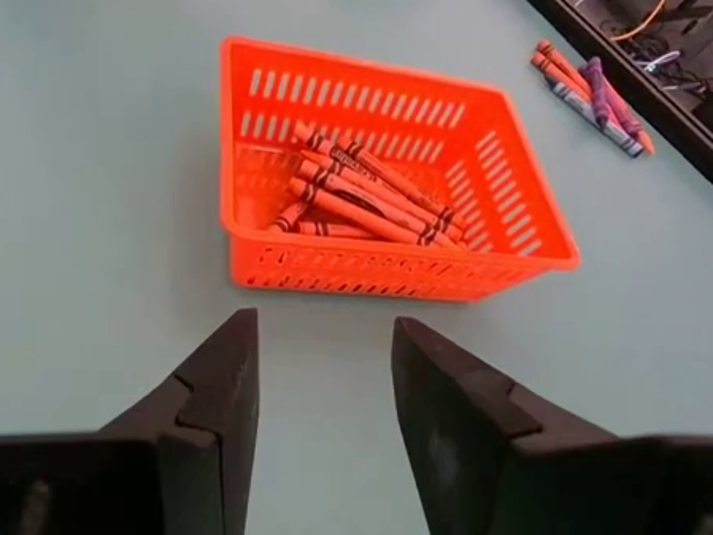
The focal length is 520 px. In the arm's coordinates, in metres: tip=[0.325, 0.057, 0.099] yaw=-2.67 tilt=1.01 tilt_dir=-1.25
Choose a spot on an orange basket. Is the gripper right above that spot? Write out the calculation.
Orange basket: pixel (388, 178)
Going straight down, the gripper lands at: (249, 460)
Offset right in the image ≈ 0.064 m
Offset up in the image ≈ 0.139 m
Image right, in the arm's axes = (cos(yaw), sin(yaw)) = (cos(-2.67), sin(-2.67)) = (-0.891, -0.454)
Image up, in the arm's axes = (-sin(yaw), cos(yaw)) = (0.454, -0.891)
Move = offset right · image right + offset up · image up = 0.064 · (-0.891, -0.454) + 0.139 · (0.454, -0.891) = (0.006, -0.153) m
Goal = tip + move = (0.325, 0.057) + (0.006, -0.153) = (0.331, -0.096) m
Length of the move = √(0.006² + (-0.153)²) = 0.153 m
Lined up (within 0.02 m)? 0.153 ≥ 0.02, so no
